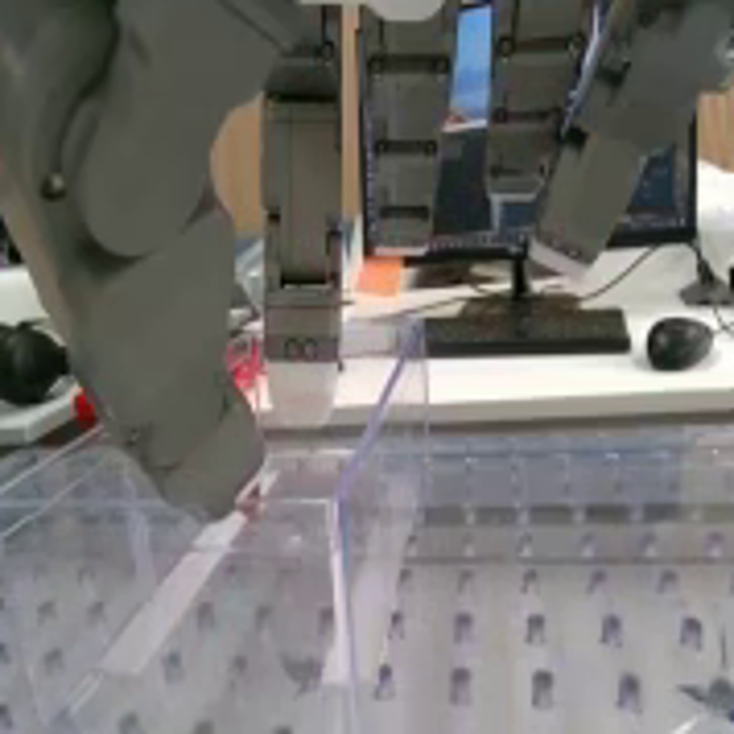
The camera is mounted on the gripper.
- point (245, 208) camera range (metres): 2.826
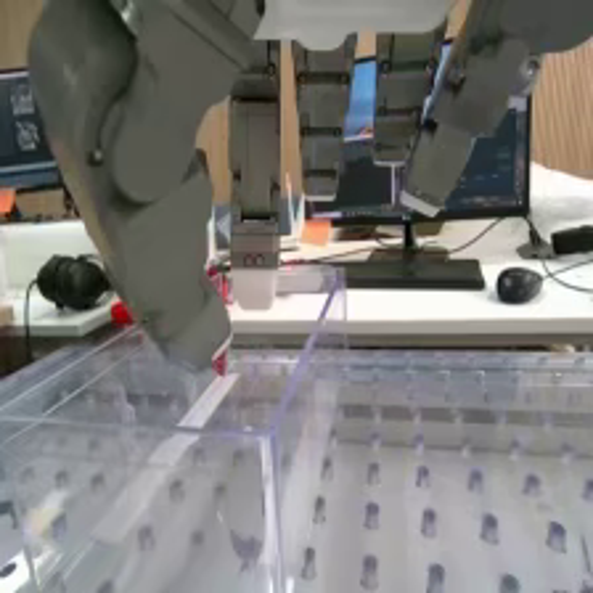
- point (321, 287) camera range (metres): 0.283
